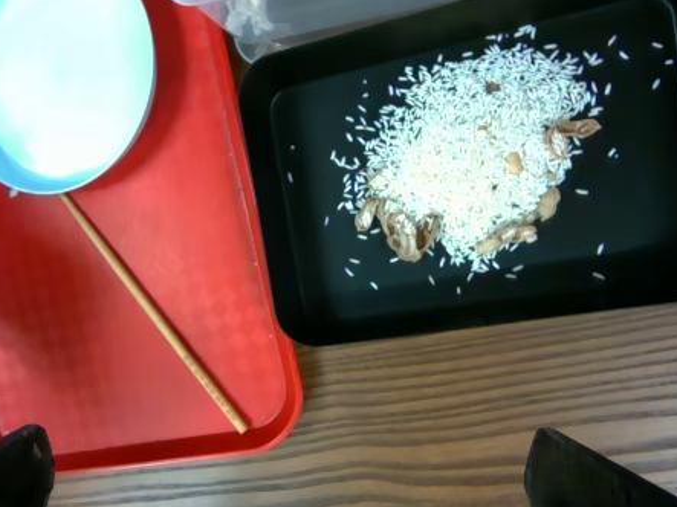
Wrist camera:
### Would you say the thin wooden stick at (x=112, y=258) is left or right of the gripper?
Horizontally, the thin wooden stick at (x=112, y=258) is offset from the gripper to the left.

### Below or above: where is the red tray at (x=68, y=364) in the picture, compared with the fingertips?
In the picture, the red tray at (x=68, y=364) is above the fingertips.

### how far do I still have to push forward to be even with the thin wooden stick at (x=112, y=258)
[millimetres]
Ignoring sideways offset, the thin wooden stick at (x=112, y=258) is ahead of the fingertips along the gripper's axis by 284 millimetres.

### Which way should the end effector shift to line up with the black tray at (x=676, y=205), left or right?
For alignment with the black tray at (x=676, y=205), the direction of travel is right.

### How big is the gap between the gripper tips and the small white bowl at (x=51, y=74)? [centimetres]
The gap between the jaw tips and the small white bowl at (x=51, y=74) is about 39.4 centimetres.

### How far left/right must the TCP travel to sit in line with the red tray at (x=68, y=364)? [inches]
The side offset from the fingertips to the red tray at (x=68, y=364) works out to 7.3 inches to the left.

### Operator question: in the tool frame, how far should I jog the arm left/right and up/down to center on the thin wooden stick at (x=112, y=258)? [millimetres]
In the gripper frame, pointing the fingers straight at the thin wooden stick at (x=112, y=258) calls for a shift of 140 millimetres to the left and 82 millimetres down.

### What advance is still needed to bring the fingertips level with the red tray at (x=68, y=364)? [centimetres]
Counting only the direction the gripper points, the red tray at (x=68, y=364) is ahead of the jaw tips by 26.7 centimetres.

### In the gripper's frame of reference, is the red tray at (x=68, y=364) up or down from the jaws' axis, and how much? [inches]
For the arm to point straight at the red tray at (x=68, y=364), its up/down shift in the tool frame is 6.7 inches down.

